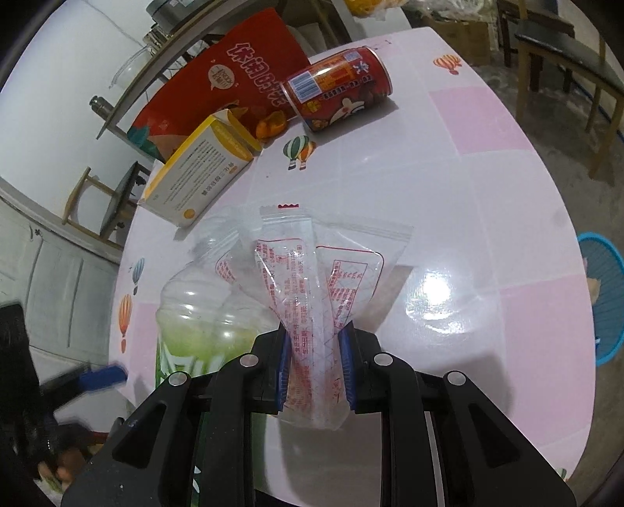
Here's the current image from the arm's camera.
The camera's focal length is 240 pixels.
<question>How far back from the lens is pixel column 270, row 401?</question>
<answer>Approximately 5.8 centimeters.</answer>
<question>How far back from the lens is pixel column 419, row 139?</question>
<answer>Approximately 15.9 centimeters.</answer>
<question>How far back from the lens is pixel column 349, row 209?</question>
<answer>Approximately 16.2 centimeters.</answer>
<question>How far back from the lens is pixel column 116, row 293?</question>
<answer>Approximately 31.5 centimeters.</answer>
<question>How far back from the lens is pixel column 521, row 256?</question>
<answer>Approximately 9.9 centimeters.</answer>
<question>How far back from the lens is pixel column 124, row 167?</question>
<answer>Approximately 112.8 centimeters.</answer>
